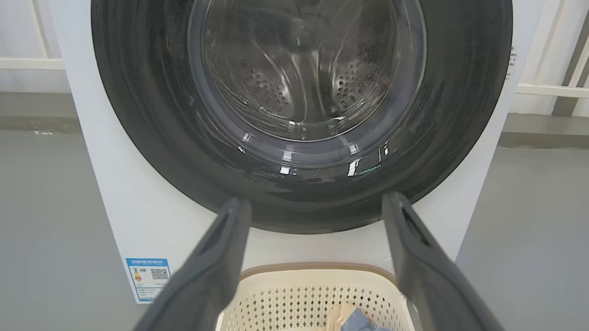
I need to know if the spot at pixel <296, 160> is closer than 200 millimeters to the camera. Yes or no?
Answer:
no
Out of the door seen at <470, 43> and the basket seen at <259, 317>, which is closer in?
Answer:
door
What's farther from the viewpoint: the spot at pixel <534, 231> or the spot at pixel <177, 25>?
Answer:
spot at pixel <534, 231>
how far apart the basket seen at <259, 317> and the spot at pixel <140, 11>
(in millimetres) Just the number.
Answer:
468
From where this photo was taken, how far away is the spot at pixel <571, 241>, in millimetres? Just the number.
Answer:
785
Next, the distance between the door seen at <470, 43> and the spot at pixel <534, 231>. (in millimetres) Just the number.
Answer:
692
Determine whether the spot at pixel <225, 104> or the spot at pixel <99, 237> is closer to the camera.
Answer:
spot at pixel <225, 104>
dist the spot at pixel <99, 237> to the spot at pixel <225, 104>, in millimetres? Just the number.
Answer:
511
